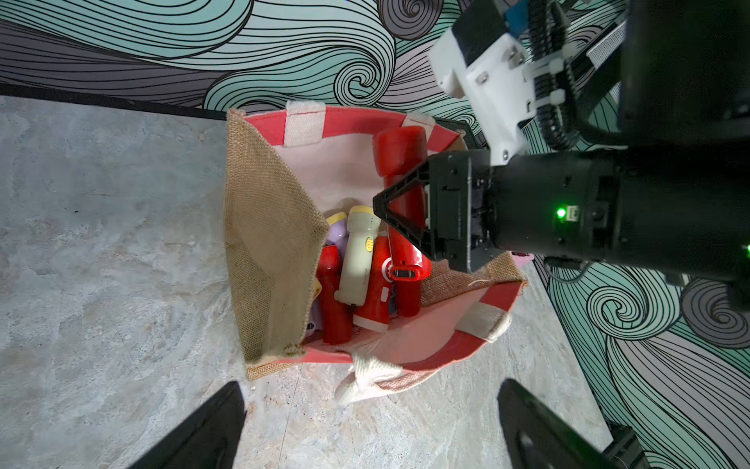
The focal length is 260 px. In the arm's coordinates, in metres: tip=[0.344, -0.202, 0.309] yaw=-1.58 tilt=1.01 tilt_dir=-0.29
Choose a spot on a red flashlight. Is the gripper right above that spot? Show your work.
Red flashlight: at (337, 321)
Where the gripper would land: (276, 387)
Gap right in the picture: about 0.058 m
Gap up in the picture: about 0.071 m
Picture right, in the arm's axes = (cos(yaw), sin(yaw)) = (cos(-1.58), sin(-1.58)) = (-0.009, -1.000)
Picture up, in the arm's axes = (-sin(yaw), cos(yaw)) = (1.000, -0.009)
Move = gap right * picture right + gap up * picture up = 0.058 * (-0.009, -1.000) + 0.071 * (1.000, -0.009) = (0.070, -0.059) m
Goal = tip + move = (0.344, -0.202) + (0.070, -0.059) = (0.414, -0.261) m
Distance to move = sqrt(0.070^2 + (-0.059)^2) = 0.092 m
Lined up (within 0.02 m)? 0.092 >= 0.02, so no
